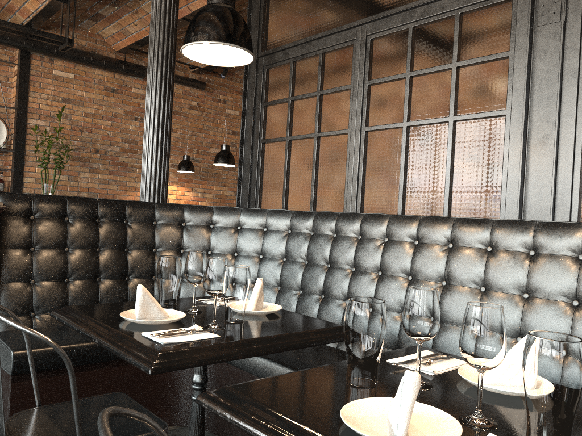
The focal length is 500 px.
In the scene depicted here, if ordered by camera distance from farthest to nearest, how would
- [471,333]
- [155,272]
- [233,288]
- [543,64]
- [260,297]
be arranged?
[155,272], [543,64], [260,297], [233,288], [471,333]

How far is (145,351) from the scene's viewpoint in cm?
145

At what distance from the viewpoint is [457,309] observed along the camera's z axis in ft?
7.13

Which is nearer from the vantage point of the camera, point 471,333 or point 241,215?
point 471,333

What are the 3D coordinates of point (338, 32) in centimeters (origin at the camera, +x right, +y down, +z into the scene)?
(33, -128, 348)

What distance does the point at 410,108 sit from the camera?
120 inches

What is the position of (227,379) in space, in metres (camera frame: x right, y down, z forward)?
(-0.33, 0.83, 2.59)

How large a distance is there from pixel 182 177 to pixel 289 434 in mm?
7655

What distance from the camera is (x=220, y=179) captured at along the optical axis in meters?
8.82

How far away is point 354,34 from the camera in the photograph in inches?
133

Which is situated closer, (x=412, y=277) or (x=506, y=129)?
(x=412, y=277)

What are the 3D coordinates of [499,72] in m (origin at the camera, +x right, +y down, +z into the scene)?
(1.09, -0.76, 2.63)

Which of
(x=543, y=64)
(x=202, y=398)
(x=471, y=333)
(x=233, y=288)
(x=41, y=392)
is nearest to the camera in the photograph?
(x=471, y=333)

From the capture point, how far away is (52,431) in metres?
1.55

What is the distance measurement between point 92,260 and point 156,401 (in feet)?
2.90

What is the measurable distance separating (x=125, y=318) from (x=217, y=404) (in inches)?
29.6

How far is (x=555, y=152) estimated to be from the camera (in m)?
2.37

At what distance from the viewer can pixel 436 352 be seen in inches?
60.3

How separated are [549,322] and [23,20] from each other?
23.3ft

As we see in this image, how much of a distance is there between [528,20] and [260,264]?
1969 mm

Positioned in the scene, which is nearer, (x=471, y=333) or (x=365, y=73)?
(x=471, y=333)

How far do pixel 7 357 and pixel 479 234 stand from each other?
2150mm

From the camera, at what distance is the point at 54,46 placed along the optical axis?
264 inches
